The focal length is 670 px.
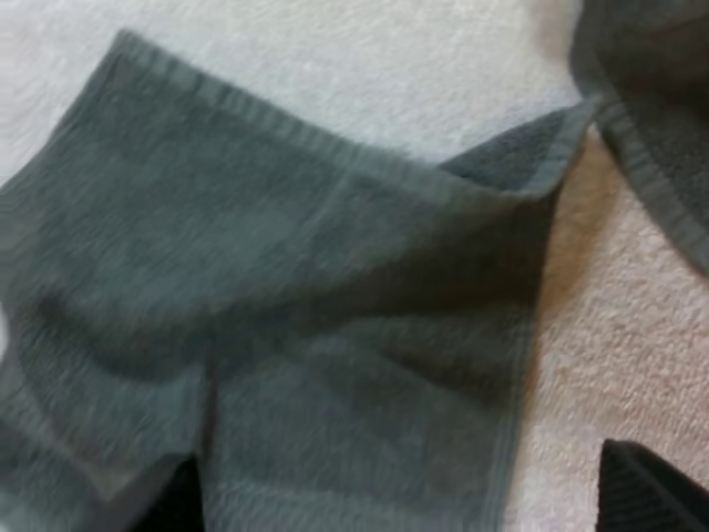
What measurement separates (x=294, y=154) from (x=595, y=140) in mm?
145

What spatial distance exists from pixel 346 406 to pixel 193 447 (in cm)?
7.6

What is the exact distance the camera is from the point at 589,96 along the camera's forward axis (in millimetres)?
318

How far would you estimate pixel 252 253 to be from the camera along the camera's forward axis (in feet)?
1.078

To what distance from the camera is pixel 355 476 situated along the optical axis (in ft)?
1.022

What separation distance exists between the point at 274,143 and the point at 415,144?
0.072 meters

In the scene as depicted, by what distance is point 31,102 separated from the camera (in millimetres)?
366

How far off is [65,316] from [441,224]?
19.1 cm

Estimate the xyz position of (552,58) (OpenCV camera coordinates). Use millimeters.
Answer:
(90, -104, 323)

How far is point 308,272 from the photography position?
325 mm

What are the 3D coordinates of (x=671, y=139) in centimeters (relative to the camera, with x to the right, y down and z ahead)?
(14.0, -6.2, 30.8)

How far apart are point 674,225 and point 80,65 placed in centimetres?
30.9

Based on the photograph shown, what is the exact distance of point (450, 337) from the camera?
0.312 m

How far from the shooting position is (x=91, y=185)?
13.92 inches

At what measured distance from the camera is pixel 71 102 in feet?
1.186

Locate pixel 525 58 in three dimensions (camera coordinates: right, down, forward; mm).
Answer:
(78, -104, 325)

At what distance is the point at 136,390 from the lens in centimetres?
33.6

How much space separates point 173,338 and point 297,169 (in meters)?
0.104
